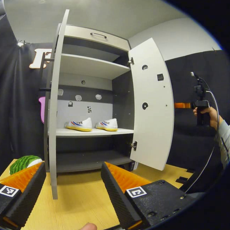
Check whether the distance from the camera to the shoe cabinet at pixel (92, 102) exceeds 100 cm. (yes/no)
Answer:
no
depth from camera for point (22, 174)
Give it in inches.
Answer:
2.9 in
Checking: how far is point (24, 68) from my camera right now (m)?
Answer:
0.708 m
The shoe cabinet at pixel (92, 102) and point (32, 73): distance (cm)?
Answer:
65.1 cm
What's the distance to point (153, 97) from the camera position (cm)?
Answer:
54.6 cm
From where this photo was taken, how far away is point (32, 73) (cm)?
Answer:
74.7 cm
